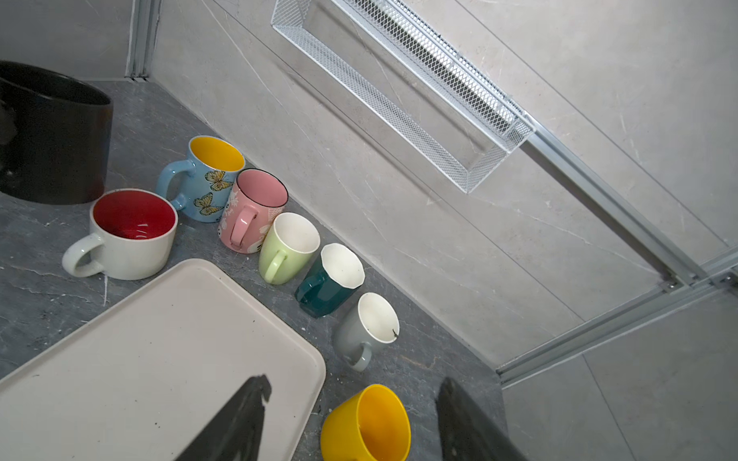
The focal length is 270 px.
**Say the depth of the spot at pixel 62,330. Measure in inches. Roughly is fine.**
Approx. 11 inches

**Which of these two is further from the camera: the spot at pixel 360,131, the spot at pixel 445,20?**
The spot at pixel 360,131

**Which of the spot at pixel 257,375 and the spot at pixel 264,183 is the camera farther from?**
The spot at pixel 264,183

